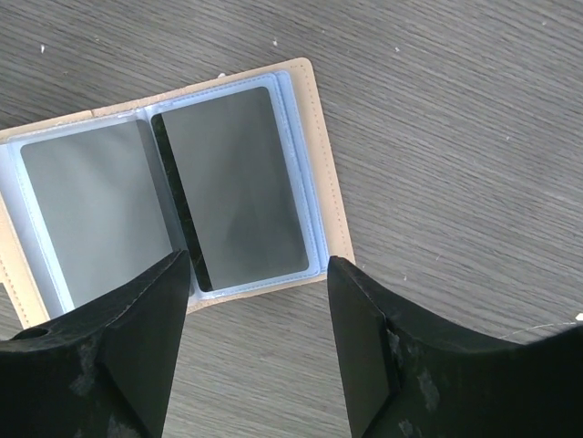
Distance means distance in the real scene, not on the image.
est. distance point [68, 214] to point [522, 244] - 22 centimetres
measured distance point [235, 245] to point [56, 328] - 11 centimetres
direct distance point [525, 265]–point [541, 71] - 10 centimetres
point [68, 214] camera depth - 17 centimetres
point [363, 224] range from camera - 20 centimetres
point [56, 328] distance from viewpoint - 8 centimetres
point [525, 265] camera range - 21 centimetres
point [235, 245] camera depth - 18 centimetres
